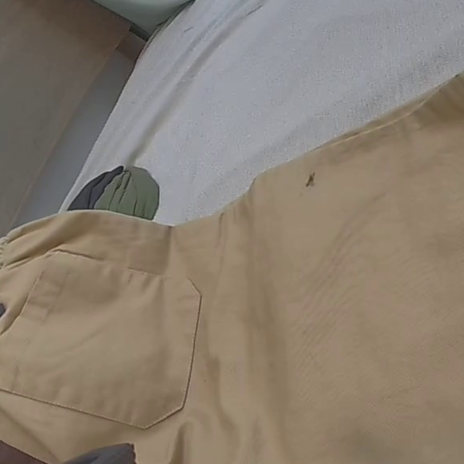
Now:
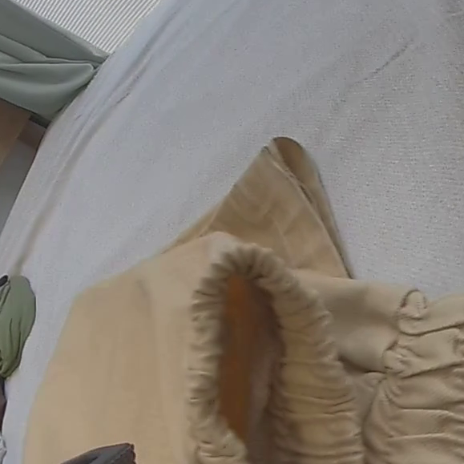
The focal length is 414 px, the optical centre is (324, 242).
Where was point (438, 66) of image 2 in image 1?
out of view
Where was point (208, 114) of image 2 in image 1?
[385, 25]
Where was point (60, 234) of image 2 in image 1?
[190, 129]
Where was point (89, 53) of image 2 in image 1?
out of view
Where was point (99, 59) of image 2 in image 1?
out of view
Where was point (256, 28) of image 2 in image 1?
out of view
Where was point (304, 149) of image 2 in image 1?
out of view
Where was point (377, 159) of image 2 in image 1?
out of view
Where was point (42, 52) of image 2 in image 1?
out of view
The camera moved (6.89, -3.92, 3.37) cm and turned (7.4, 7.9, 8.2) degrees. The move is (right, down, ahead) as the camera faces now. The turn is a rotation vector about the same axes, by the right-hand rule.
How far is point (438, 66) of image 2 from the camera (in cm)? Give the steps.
Same point in image 1: out of view, so can't triangulate
Depth by eye ≈ 15.8 cm
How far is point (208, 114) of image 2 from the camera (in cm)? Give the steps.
Same point in image 1: (385, 25)
Lens distortion: too large to triangulate
Depth by eye ≈ 29.6 cm
